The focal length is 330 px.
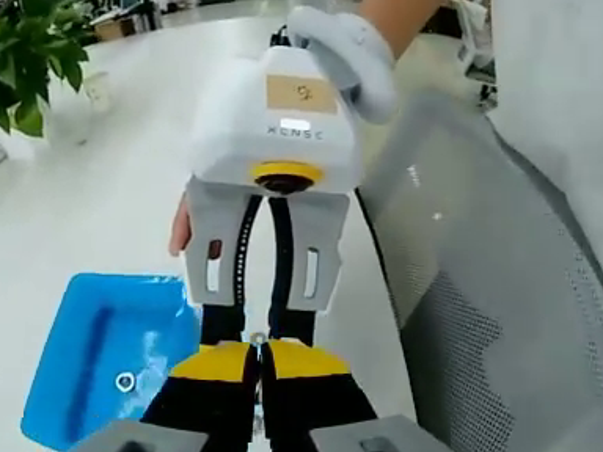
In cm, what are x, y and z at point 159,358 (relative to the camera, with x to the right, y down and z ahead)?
(-12.1, 12.1, 25.8)

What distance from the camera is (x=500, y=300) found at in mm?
267

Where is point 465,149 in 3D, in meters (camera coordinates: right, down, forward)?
(0.170, -0.072, 0.303)

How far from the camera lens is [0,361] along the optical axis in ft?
0.721

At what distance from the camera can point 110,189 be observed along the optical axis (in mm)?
429

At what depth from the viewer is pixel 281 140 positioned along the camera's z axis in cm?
10.8

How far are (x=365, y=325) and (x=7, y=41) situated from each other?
0.650 metres

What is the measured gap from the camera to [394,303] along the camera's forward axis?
350 mm

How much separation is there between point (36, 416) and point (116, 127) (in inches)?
22.17

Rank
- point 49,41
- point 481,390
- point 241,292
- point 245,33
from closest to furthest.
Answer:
point 241,292
point 481,390
point 49,41
point 245,33

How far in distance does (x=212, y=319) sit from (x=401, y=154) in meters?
0.308

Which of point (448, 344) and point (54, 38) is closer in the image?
point (448, 344)

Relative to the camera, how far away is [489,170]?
279 millimetres

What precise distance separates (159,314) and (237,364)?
0.732 feet

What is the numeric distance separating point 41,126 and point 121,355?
1.467 ft

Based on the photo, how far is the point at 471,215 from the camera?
301 mm

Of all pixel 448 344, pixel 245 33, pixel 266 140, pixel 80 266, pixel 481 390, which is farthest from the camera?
pixel 245 33

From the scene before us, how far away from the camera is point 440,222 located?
335mm

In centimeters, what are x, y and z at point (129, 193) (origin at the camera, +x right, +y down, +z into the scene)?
(-24.2, -4.3, 42.3)

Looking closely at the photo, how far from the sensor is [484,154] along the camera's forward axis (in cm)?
28.2

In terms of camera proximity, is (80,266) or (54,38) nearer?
(80,266)

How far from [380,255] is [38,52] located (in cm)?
60.7

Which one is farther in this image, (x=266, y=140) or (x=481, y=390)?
(x=481, y=390)
